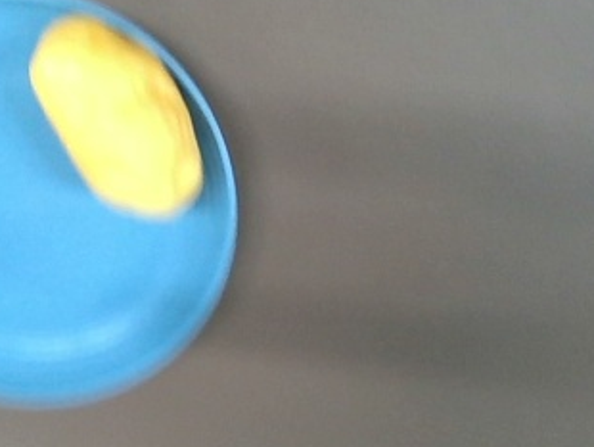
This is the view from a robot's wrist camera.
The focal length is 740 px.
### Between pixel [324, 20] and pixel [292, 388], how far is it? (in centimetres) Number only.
19.0

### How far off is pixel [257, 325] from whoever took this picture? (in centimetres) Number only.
38.8

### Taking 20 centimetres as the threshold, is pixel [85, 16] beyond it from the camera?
Yes.

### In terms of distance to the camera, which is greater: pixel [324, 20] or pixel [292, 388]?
pixel [292, 388]

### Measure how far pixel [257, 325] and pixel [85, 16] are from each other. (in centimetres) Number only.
17.5

